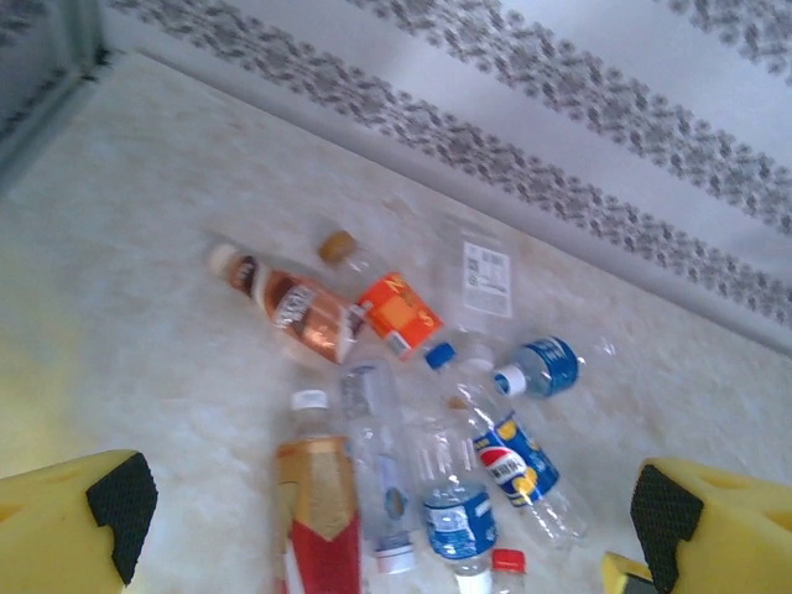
[request] What lateral correction lines the TCP up with the bottle at (317, 501)?
[reply] 56 millimeters left.
[request] Camera frame question: should the TCP go up or down to point at the bottle at (317, 501)?
[reply] Down.
